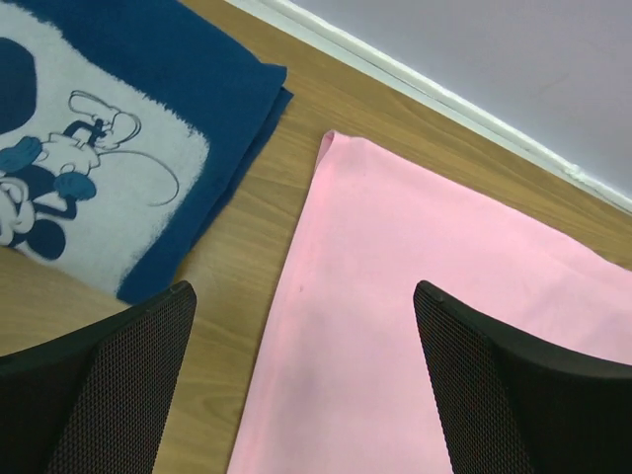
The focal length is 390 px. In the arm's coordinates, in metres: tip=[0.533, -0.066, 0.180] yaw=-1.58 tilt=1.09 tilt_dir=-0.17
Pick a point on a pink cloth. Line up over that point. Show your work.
Pink cloth: pixel (341, 404)
Where the gripper would land: (252, 303)
Gap right in the image ≈ 0.072 m
Gap up in the image ≈ -0.077 m
Image right, in the arm's axes = (cos(yaw), sin(yaw)) = (cos(-1.58), sin(-1.58)) = (-0.009, -1.000)
Image up, in the arm's axes = (-sin(yaw), cos(yaw)) = (1.000, -0.009)
Move = gap right · image right + gap up · image up = 0.072 · (-0.009, -1.000) + (-0.077) · (1.000, -0.009) = (-0.078, -0.071) m
Goal = tip + move = (0.533, -0.066) + (-0.078, -0.071) = (0.455, -0.137) m
Length of the move = √((-0.078)² + (-0.071)²) = 0.105 m
Lined up already (within 0.02 m)? 0.105 ≥ 0.02, so no
